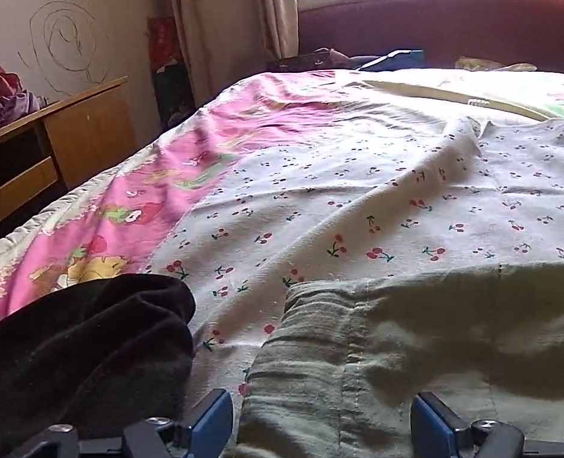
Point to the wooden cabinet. (76, 126)
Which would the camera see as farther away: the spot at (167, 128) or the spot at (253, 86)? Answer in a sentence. Of the spot at (167, 128) and the spot at (253, 86), the more remote from the camera is the spot at (167, 128).
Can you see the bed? yes
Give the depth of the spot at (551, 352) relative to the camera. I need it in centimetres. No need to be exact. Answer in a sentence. The spot at (551, 352) lies at roughly 16 centimeters from the camera.
